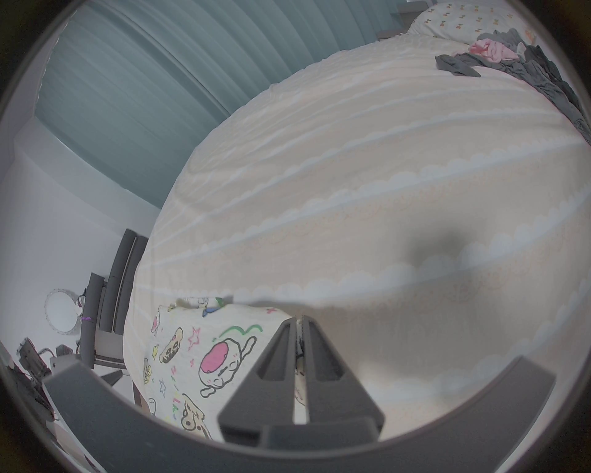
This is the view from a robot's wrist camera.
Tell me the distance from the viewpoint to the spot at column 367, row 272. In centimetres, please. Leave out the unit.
10.6
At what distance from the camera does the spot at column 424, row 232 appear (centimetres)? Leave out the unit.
9.5
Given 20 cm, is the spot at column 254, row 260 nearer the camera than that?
yes
